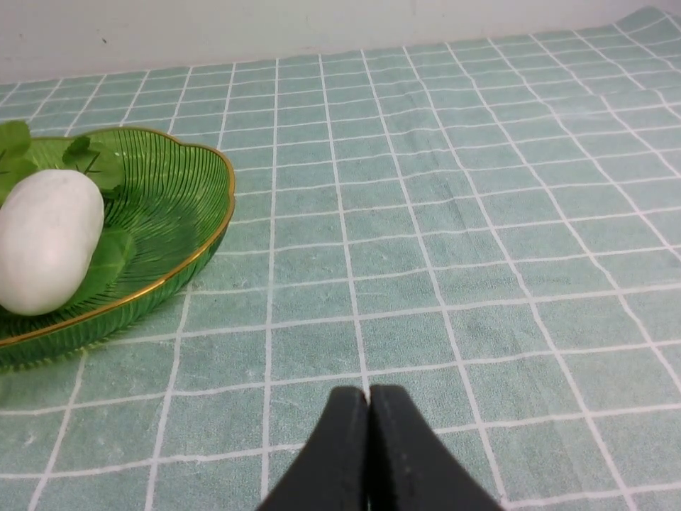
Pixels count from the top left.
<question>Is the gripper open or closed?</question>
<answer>It is closed</answer>
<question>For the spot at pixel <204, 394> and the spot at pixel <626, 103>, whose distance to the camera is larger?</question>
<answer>spot at pixel <626, 103></answer>
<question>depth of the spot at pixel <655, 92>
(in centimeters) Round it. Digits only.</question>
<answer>57</answer>
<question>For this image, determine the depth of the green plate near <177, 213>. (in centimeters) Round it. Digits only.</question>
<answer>46</answer>
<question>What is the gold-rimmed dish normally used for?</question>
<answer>Holding or serving food</answer>
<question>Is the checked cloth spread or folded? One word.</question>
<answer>Spread</answer>
